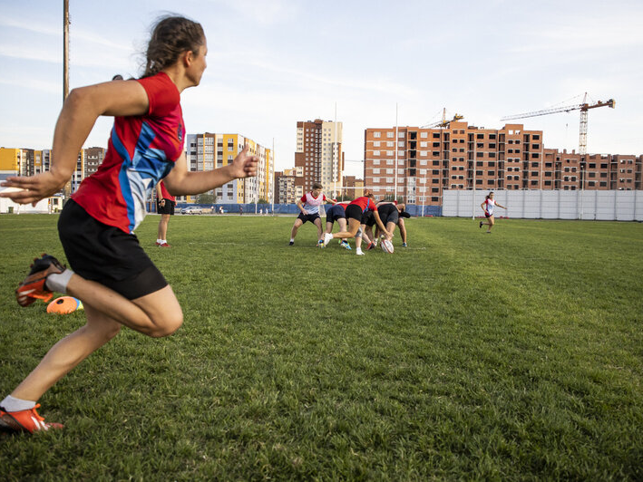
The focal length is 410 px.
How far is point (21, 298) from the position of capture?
2.20 m

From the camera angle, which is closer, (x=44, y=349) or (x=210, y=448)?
(x=210, y=448)

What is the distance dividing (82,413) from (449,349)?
3.02 meters

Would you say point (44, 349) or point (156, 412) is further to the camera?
point (44, 349)

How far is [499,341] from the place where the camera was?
4.20m

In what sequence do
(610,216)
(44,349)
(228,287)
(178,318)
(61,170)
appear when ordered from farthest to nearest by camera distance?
1. (610,216)
2. (228,287)
3. (44,349)
4. (178,318)
5. (61,170)

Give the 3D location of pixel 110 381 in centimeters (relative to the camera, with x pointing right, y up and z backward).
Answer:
(-157, -105, -308)

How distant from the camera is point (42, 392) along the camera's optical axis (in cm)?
236

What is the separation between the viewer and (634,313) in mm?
5415

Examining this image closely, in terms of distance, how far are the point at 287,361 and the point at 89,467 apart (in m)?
1.68

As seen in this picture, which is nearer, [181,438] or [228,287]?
[181,438]

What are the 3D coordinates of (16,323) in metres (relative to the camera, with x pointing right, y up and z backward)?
(-3.26, -0.89, -4.44)

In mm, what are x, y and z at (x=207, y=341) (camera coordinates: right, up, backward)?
(-1109, -974, -4023)

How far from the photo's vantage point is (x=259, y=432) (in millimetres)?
2432

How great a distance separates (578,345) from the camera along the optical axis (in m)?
4.12

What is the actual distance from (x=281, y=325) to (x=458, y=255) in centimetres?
831

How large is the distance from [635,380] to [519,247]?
1186 cm

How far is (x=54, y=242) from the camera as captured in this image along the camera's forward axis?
13.5 metres

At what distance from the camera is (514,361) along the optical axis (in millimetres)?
3636

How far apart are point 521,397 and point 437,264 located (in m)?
6.88

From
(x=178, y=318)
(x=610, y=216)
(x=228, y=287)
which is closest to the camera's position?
(x=178, y=318)

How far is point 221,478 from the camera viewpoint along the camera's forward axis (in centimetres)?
202

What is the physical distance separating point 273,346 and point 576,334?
3287mm
